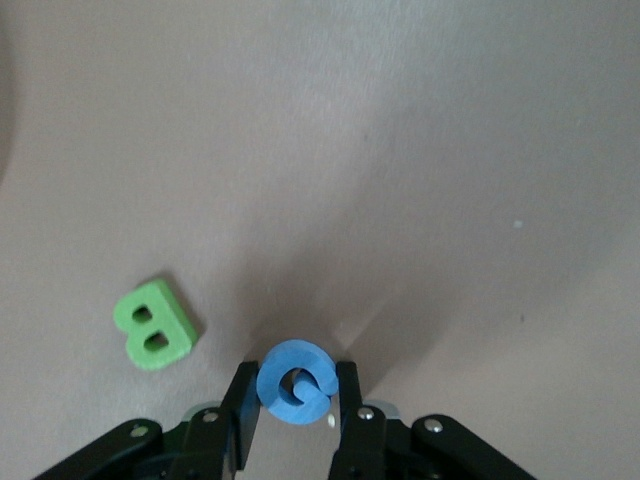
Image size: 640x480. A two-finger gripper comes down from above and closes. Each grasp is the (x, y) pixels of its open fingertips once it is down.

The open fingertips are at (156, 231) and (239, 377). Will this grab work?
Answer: No

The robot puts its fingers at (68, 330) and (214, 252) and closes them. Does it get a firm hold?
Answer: Yes

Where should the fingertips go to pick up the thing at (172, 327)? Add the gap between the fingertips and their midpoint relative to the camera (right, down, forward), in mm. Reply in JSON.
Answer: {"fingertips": [[106, 351], [207, 297]], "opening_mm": 47, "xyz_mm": [-65, 33, 152]}

